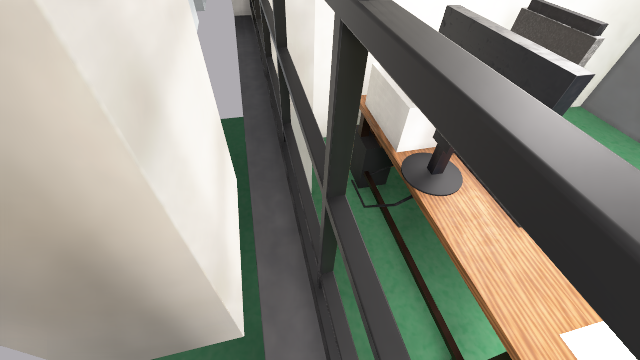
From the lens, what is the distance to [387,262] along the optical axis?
2016 millimetres

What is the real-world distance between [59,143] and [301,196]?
41.8cm

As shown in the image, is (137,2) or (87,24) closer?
(87,24)

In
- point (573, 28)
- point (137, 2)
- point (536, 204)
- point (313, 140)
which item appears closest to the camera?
point (536, 204)

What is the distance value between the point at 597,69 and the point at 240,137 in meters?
4.233

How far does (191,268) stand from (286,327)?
314 mm

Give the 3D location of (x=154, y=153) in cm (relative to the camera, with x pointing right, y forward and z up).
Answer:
(-9.5, 15.7, 1.5)

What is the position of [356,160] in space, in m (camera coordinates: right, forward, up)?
(0.324, 2.436, 0.173)

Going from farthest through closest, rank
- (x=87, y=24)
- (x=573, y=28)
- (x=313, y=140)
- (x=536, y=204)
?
(x=573, y=28), (x=313, y=140), (x=87, y=24), (x=536, y=204)

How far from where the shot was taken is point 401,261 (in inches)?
79.74

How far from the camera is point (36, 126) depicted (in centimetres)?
11.2

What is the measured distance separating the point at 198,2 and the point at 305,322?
1425mm

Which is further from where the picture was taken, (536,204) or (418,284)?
(418,284)

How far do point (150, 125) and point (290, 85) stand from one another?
0.321m

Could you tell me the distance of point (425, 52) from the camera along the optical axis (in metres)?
0.098

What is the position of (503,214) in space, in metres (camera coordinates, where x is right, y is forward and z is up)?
(0.927, 1.386, -0.174)

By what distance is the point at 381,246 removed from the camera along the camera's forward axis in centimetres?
210.5

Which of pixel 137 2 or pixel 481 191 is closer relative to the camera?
pixel 137 2

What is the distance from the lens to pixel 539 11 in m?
2.049

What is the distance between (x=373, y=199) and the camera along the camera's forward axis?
2423mm

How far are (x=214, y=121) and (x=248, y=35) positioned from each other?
1.186m

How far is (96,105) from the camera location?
111 mm

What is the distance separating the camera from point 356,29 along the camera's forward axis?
145 mm
